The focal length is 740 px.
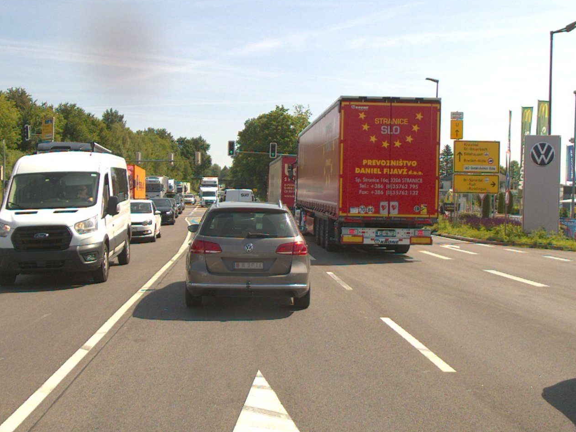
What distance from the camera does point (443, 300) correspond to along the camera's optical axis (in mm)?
11464

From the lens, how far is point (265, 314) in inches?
385

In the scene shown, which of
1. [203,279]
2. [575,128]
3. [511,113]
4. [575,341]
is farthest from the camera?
[511,113]

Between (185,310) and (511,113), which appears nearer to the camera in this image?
(185,310)

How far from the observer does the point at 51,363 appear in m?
6.77

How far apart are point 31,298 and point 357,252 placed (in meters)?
11.6

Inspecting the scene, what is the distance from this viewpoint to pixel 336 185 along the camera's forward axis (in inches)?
767

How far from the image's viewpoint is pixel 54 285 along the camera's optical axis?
13305 mm

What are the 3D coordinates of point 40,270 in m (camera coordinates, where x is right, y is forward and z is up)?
(-4.58, 13.53, -0.96)

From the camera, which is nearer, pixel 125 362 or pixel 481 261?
pixel 125 362

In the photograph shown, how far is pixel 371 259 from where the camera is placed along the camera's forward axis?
1890 cm

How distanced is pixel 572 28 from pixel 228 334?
87.0 feet

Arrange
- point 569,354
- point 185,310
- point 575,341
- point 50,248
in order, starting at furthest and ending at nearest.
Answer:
1. point 50,248
2. point 185,310
3. point 575,341
4. point 569,354

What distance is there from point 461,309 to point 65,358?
5.77m

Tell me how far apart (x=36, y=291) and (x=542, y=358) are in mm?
8581

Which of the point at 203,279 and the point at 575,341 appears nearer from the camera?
the point at 575,341

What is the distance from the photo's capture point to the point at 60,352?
725 cm

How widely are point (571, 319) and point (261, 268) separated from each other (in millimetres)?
4159

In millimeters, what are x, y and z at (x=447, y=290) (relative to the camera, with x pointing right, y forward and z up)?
(2692, 12644, -1194)

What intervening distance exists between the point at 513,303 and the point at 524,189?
19.2m

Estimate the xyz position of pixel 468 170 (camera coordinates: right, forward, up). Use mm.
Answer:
(8712, 36199, 2110)

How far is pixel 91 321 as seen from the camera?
9096 millimetres

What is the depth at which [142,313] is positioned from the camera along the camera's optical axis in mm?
9766
